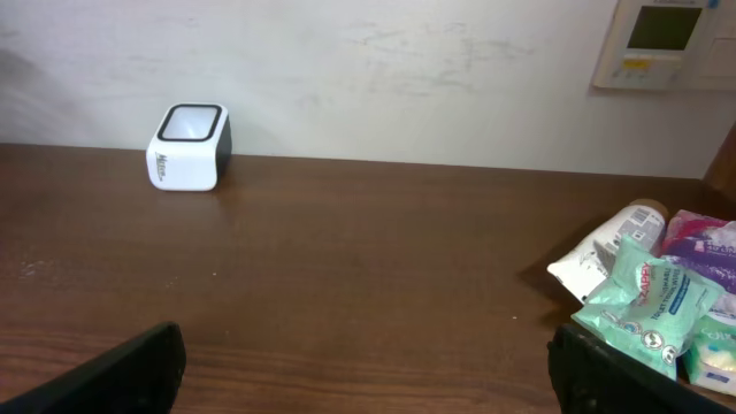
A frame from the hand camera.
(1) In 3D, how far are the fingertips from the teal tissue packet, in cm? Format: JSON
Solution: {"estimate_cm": 29.3}
